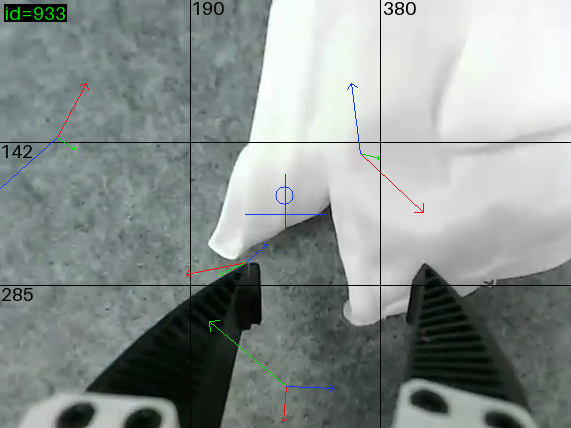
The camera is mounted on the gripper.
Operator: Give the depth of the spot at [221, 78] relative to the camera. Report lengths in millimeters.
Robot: 144 mm
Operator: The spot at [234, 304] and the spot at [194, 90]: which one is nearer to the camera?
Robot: the spot at [234, 304]
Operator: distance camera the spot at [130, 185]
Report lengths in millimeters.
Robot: 147 mm
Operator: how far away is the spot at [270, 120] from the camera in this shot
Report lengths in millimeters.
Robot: 137 mm
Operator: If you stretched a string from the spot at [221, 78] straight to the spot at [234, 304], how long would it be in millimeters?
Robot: 80 mm
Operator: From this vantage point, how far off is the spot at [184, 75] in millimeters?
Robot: 143 mm
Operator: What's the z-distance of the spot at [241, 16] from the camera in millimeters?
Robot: 141 mm
